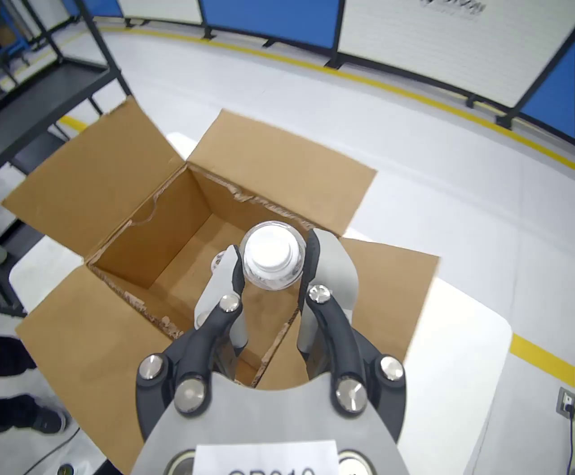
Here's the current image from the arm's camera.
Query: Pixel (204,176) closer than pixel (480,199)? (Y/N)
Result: Y
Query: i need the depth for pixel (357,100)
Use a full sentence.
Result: Seen from the camera, pixel (357,100) lies at a depth of 1702 mm.
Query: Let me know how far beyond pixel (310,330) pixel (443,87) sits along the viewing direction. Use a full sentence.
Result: Pixel (443,87) sits deeper in the scene than pixel (310,330), by 1510 mm.
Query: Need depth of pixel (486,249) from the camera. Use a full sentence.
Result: Pixel (486,249) lies at roughly 1095 mm from the camera.
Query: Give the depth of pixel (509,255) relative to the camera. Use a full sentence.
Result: From where the picture was taken, pixel (509,255) is about 1075 mm away.
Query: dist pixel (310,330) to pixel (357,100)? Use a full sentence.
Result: Pixel (357,100) lies at a distance from pixel (310,330) of about 2095 mm.
